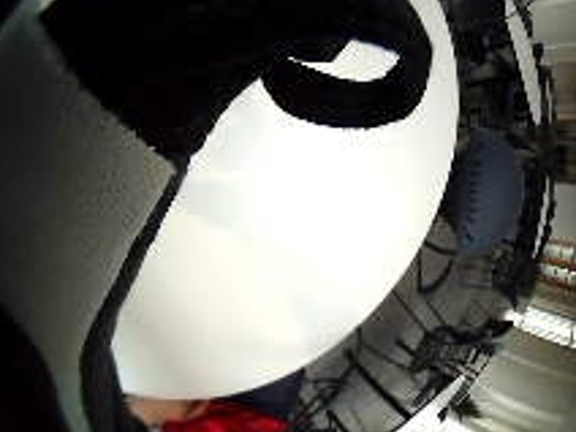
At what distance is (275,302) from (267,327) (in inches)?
1.56

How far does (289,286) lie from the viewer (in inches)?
9.95

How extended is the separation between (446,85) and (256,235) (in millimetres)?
446

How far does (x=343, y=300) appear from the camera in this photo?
28.5 cm

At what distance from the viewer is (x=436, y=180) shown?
30.6cm

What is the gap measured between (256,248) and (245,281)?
42 mm

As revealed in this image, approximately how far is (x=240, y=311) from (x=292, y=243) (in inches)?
4.17

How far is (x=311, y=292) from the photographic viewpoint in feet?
0.87

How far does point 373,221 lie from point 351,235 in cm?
4.1

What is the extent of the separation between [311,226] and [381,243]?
0.406 feet

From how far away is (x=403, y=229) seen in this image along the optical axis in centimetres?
29.9

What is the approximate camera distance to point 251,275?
0.772ft

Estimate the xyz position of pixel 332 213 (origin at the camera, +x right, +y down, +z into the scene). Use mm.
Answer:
(55, -3, 251)

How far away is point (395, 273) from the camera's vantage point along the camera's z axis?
1.029 feet

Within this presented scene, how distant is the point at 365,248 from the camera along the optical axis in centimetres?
27.9

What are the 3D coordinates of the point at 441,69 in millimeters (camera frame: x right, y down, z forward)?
(289, -290, 266)

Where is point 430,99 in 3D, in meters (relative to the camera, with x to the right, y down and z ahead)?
(0.244, -0.207, 0.269)

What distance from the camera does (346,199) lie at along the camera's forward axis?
0.831 feet
